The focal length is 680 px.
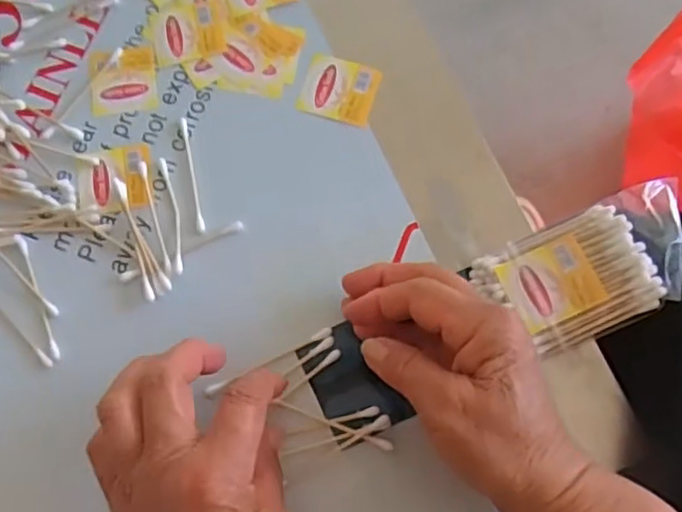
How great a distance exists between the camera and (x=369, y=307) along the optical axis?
1.076ft

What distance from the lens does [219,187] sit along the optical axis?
387 millimetres

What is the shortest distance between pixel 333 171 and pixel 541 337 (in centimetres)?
14.7

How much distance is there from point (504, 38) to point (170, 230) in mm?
695

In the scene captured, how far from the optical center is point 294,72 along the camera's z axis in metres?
0.41

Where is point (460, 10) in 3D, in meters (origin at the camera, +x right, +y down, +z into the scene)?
(0.169, -0.346, 0.956)

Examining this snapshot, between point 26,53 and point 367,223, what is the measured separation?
23.7cm

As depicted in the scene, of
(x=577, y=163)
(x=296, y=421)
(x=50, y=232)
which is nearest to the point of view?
(x=296, y=421)

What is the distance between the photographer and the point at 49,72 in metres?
0.41

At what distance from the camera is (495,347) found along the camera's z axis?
0.28 meters

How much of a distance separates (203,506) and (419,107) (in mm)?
248

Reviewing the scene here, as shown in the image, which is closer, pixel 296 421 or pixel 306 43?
pixel 296 421

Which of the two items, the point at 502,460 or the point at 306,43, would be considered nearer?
the point at 502,460

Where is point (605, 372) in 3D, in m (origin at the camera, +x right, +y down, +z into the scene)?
(0.138, 0.060, 0.354)

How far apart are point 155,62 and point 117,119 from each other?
0.142 ft

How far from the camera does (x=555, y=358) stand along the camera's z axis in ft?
1.17

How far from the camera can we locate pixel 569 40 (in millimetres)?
905

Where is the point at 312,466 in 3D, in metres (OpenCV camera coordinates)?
(-0.014, 0.107, 0.344)

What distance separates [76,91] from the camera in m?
0.41

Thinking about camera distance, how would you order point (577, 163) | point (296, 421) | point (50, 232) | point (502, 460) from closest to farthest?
point (502, 460)
point (296, 421)
point (50, 232)
point (577, 163)

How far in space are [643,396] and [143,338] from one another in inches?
10.25

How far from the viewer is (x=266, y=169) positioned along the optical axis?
15.42 inches

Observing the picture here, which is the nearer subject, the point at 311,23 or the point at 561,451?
the point at 561,451
